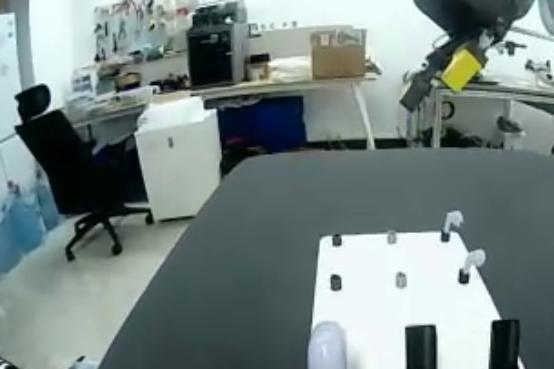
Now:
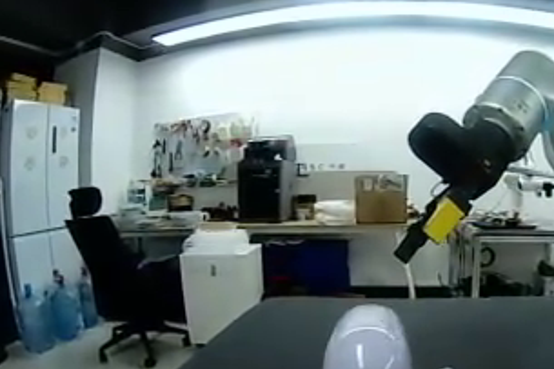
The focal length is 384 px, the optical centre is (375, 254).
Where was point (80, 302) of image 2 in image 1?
[39, 206]
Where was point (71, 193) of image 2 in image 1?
[17, 98]
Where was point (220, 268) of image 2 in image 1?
[177, 138]
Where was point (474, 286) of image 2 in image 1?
[435, 138]
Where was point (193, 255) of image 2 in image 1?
[148, 130]
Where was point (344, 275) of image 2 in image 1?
[300, 131]
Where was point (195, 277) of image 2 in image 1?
[152, 152]
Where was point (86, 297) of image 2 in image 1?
[44, 199]
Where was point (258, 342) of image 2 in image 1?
[252, 203]
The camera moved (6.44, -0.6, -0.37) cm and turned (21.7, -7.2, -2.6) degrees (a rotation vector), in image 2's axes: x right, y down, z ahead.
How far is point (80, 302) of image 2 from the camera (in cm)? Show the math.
Match in image 1: (39, 206)
Lens distortion: too large to triangulate
Depth ~ 235.9 cm
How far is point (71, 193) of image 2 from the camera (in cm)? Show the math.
Match in image 1: (17, 98)
Lens distortion: too large to triangulate
Depth ~ 158.0 cm
